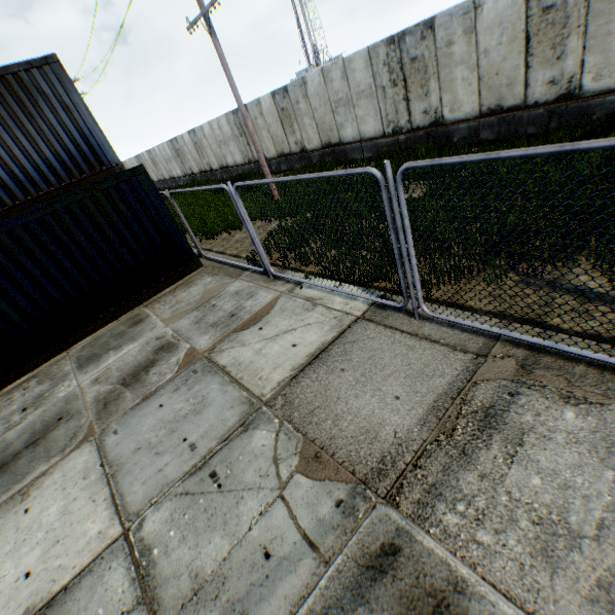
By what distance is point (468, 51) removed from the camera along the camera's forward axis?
9612 millimetres

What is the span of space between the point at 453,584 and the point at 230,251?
9869mm

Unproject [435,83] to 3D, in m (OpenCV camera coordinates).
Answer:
(4.12, -7.19, 10.70)

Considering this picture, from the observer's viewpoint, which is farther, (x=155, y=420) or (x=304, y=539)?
(x=155, y=420)

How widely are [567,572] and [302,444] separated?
2355 millimetres

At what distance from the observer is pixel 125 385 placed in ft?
19.4

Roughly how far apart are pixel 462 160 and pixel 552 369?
91.5 inches

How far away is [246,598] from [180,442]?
2123 mm

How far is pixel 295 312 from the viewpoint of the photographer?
602 cm

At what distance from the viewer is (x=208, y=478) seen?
3730mm

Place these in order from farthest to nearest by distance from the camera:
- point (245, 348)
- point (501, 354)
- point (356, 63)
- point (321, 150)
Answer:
point (321, 150) > point (356, 63) > point (245, 348) > point (501, 354)

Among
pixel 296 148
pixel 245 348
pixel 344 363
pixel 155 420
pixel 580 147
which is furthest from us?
pixel 296 148

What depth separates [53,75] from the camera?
8.82m

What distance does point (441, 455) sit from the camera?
10.1 feet

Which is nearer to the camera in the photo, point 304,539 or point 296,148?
point 304,539

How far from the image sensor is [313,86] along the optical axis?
14.1 metres

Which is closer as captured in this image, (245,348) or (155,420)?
(155,420)

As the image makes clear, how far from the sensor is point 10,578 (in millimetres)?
3532

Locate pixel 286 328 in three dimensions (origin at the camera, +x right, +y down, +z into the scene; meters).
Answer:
(-0.37, 0.37, 5.69)

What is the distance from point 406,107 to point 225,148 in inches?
544

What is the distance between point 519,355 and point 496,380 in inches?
17.9

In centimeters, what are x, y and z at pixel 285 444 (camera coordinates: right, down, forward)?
(-25, 158, 376)

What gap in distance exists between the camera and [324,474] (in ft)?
10.9
